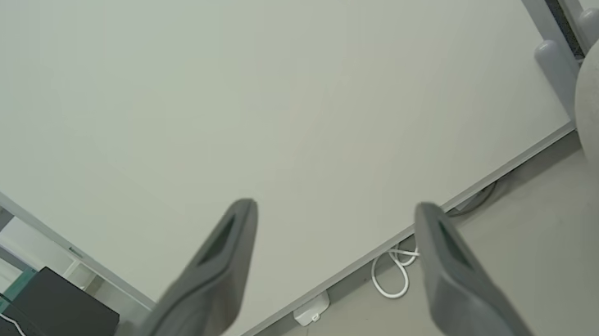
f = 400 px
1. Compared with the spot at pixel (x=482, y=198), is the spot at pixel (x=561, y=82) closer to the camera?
Yes
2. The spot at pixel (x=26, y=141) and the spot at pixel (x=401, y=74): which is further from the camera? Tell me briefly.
The farther one is the spot at pixel (x=26, y=141).
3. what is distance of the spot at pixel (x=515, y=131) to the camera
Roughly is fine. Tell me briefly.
About 71 centimetres from the camera.
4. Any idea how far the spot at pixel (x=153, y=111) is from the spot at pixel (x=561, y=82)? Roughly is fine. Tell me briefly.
The distance is about 72 centimetres.
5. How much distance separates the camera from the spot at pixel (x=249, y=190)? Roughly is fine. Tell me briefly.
Roughly 80 centimetres.
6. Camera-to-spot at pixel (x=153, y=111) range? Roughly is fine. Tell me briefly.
The spot at pixel (x=153, y=111) sits about 74 centimetres away.
